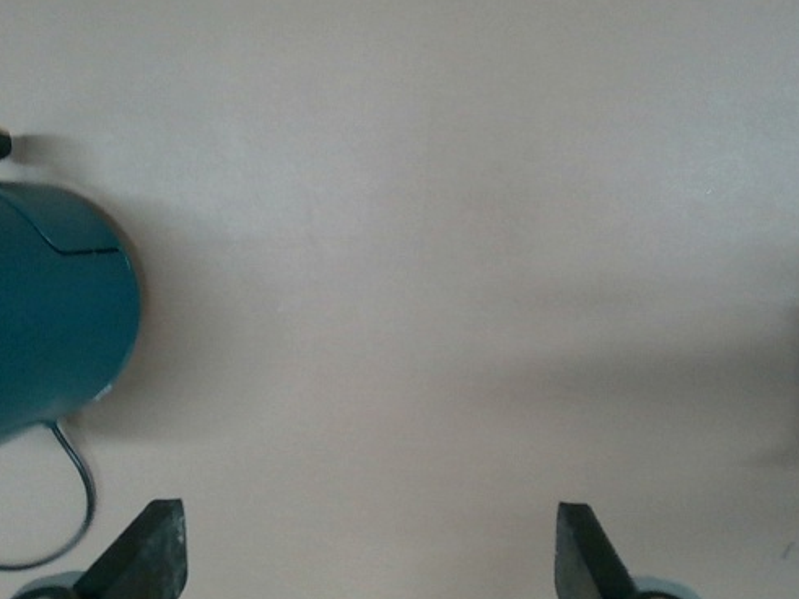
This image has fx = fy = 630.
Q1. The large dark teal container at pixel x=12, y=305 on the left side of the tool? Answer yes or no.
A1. yes

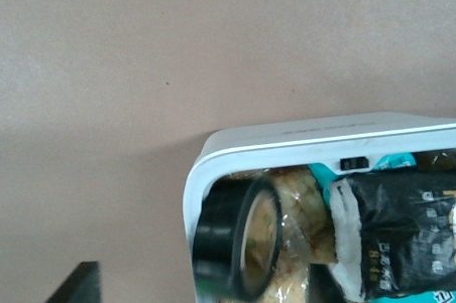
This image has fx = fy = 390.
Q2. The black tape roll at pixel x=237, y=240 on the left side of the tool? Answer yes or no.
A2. no

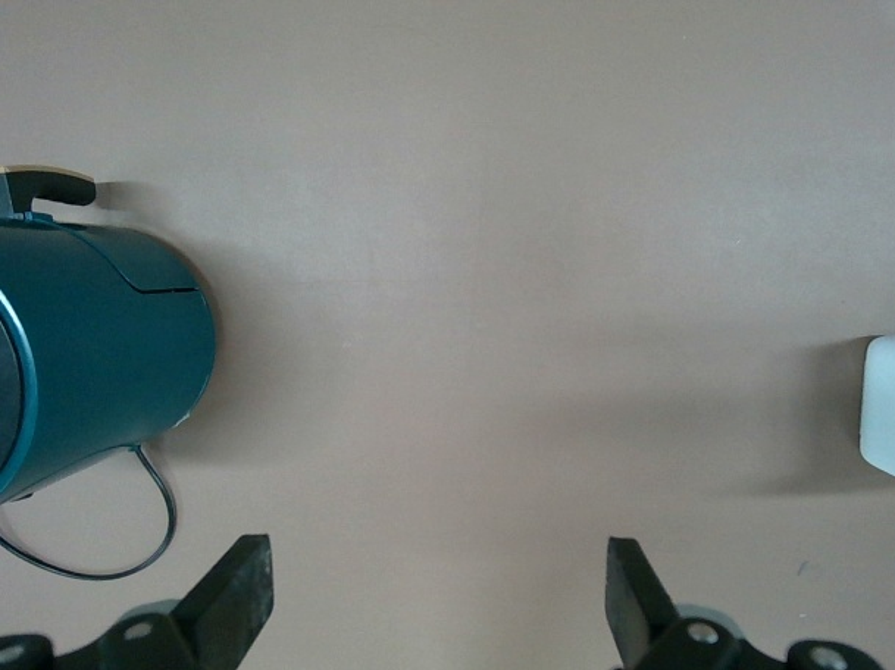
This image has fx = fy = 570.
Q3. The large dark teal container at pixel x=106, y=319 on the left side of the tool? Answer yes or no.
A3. yes

